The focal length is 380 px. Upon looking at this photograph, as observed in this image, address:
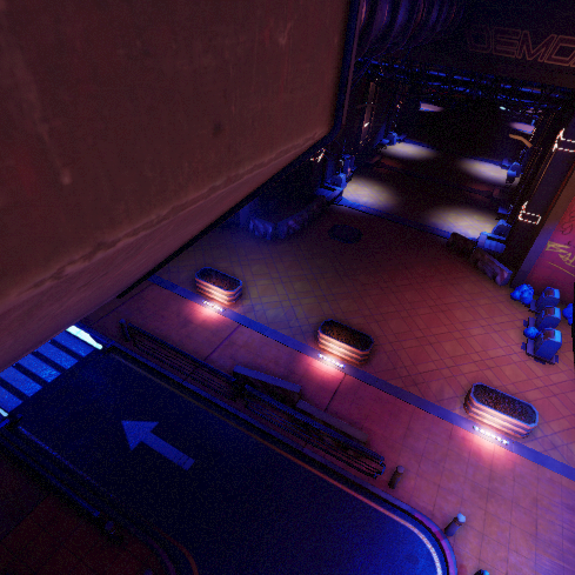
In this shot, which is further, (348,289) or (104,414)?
(348,289)

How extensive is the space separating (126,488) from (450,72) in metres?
24.3

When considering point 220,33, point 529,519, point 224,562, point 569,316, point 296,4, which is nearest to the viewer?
point 220,33

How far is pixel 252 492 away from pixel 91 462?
16.4 feet

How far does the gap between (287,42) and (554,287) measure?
2164 cm

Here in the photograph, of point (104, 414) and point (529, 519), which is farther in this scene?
point (104, 414)

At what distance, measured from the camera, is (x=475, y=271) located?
20757mm

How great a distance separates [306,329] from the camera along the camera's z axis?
1639 cm

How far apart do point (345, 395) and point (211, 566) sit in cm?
658

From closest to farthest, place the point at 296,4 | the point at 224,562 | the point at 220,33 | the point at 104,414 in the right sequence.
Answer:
1. the point at 220,33
2. the point at 296,4
3. the point at 224,562
4. the point at 104,414

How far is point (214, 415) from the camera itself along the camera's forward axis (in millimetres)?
13198

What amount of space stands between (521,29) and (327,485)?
64.9ft

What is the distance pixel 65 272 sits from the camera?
1415 millimetres

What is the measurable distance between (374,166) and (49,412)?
28456mm

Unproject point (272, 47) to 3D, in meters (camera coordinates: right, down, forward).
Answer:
(-0.07, -1.25, 1.95)

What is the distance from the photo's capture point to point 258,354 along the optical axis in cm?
1517

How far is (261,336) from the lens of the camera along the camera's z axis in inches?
627

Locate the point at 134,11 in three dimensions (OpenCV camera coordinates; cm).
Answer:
(-50, -91, 126)

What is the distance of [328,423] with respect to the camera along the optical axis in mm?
12004

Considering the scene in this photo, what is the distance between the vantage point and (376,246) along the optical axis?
22068mm

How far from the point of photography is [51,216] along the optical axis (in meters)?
1.27

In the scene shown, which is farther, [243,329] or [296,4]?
[243,329]

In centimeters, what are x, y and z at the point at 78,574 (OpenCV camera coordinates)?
(-509, 701, 950)
